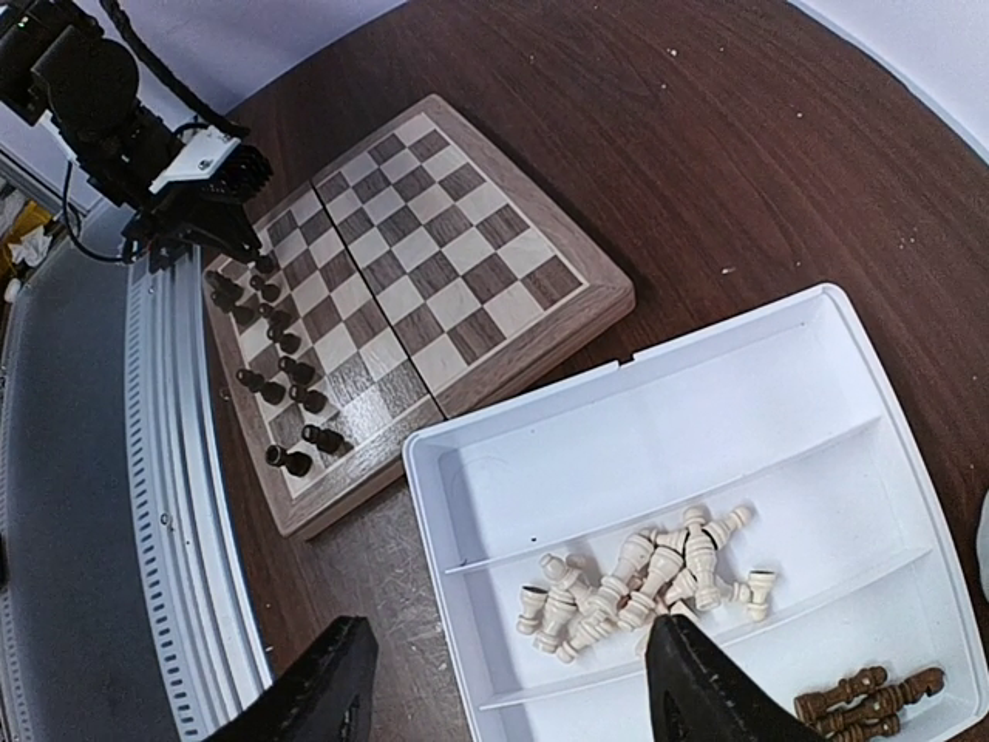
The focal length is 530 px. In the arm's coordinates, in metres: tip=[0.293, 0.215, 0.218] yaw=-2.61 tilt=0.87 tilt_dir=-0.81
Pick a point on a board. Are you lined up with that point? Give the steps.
Board: at (438, 282)
Going straight down, the gripper lands at: (597, 609)
Gap right in the image ≈ -0.096 m
Gap up in the image ≈ 0.214 m
Image right, in the arm's axes = (cos(yaw), sin(yaw)) = (cos(-2.61), sin(-2.61)) = (-0.862, -0.507)
Image up, in the arm's axes = (-sin(yaw), cos(yaw)) = (0.507, -0.862)
Move = gap right · image right + gap up · image up = -0.096 · (-0.862, -0.507) + 0.214 · (0.507, -0.862) = (0.191, -0.136) m
Goal = tip + move = (0.293, 0.215) + (0.191, -0.136) = (0.484, 0.079) m
Distance to move = √(0.191² + (-0.136)²) = 0.234 m
Lined up (within 0.02 m)? 0.234 ≥ 0.02, so no
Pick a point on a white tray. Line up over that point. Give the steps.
White tray: at (767, 410)
Going straight down, the gripper lands at: (597, 609)
Gap right in the image ≈ 0.107 m
Gap up in the image ≈ 0.104 m
Image right, in the arm's axes = (cos(yaw), sin(yaw)) = (cos(-2.61), sin(-2.61)) = (-0.862, -0.507)
Image up, in the arm's axes = (-sin(yaw), cos(yaw)) = (0.507, -0.862)
Move = gap right · image right + gap up · image up = 0.107 · (-0.862, -0.507) + 0.104 · (0.507, -0.862) = (-0.040, -0.144) m
Goal = tip + move = (0.293, 0.215) + (-0.040, -0.144) = (0.253, 0.071) m
Distance to move = √((-0.040)² + (-0.144)²) = 0.149 m
Already lined up (within 0.02 m)? 0.149 ≥ 0.02, so no
